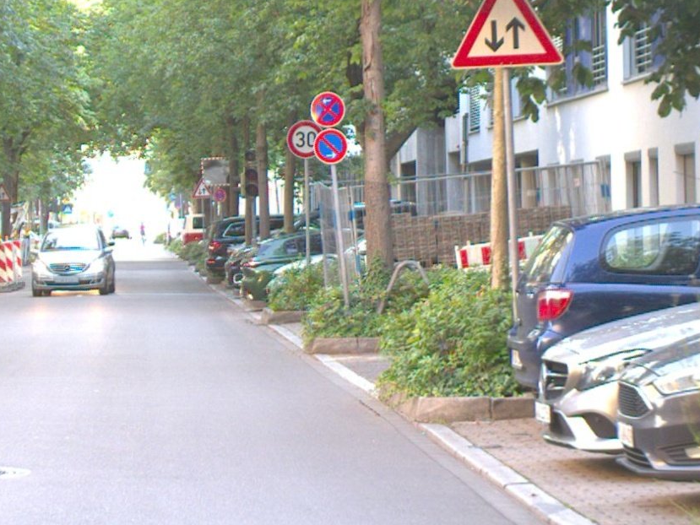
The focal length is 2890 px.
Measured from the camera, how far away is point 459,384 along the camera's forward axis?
857 inches

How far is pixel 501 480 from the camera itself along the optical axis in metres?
17.2

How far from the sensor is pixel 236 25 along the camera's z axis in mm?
54411

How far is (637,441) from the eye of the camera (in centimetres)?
1502

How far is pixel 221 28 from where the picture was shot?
2126 inches

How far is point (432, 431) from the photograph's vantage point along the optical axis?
820 inches

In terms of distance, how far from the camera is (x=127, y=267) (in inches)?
2654

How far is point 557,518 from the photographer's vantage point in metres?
15.1
